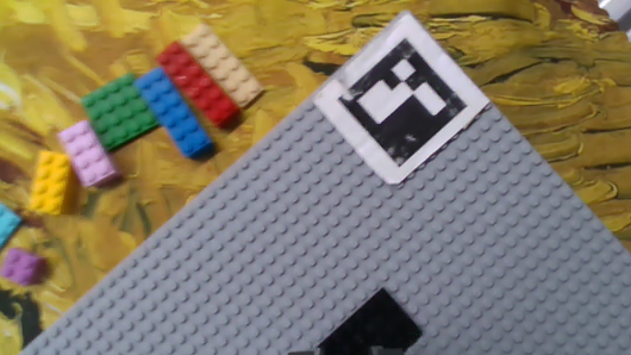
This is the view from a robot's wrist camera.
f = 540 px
If the grey baseplate slid into the blue brick seen at x=158, y=93, which way would the blue brick seen at x=158, y=93 get knocked from the camera's view, left or right? Answer: left
Could the gripper sweep through the whole left half of the photo and hit the grey baseplate? Answer: no
